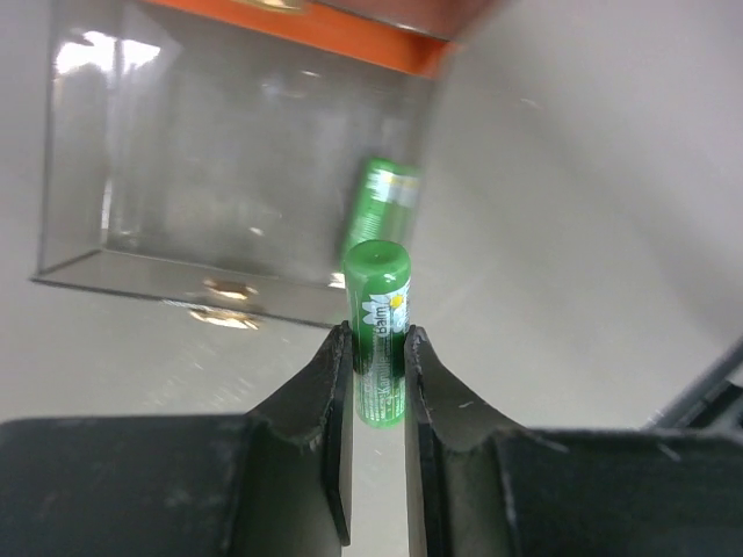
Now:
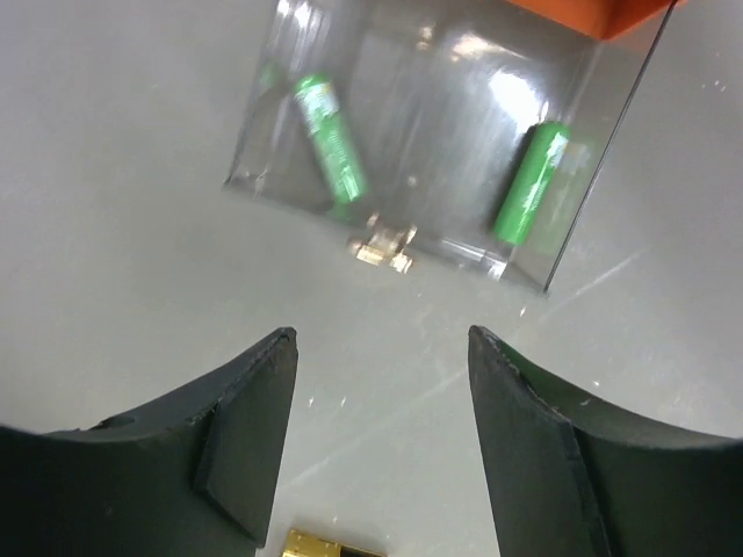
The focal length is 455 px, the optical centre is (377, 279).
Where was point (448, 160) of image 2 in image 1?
[288, 205]
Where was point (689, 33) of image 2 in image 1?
[493, 60]
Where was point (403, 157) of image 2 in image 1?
[242, 208]
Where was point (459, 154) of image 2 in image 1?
[297, 198]
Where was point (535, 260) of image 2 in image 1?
hidden
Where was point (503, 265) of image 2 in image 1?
hidden
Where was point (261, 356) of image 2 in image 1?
on the gripper
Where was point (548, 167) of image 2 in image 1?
[379, 203]
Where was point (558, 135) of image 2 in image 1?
[384, 171]
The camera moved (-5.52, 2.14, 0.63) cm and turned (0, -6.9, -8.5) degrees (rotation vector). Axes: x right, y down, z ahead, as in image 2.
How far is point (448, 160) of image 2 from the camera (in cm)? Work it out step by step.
Match in image 1: (288, 205)
Lens distortion: small
With the camera's turn undone = (288, 205) rotated by (0, 6.9, 8.5) degrees = (355, 198)
Shift in x = 355 − 448 = -93 px
Pixels from centre = 355 − 377 = -22 px
Depth = (focal length × move right − pixels from centre × move ahead) / shift = (455 × (-5.52) − (-22) × 0.63) / (-93) = (-2511.6 − (-13.86)) / (-93) = -2497.74 / (-93) = 26.9 cm
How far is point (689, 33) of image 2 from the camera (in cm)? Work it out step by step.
Match in image 1: (493, 60)
Lens distortion: small
With the camera's turn undone = (493, 60) rotated by (0, 6.9, 8.5) degrees = (586, 75)
Shift in x = 586 − 689 = -103 px
Pixels from centre = 586 − 377 = 209 px
Depth = (focal length × move right − pixels from centre × move ahead) / shift = (455 × (-5.52) − 209 × 0.63) / (-103) = (-2511.6 − 131.67) / (-103) = -2643.27 / (-103) = 25.7 cm
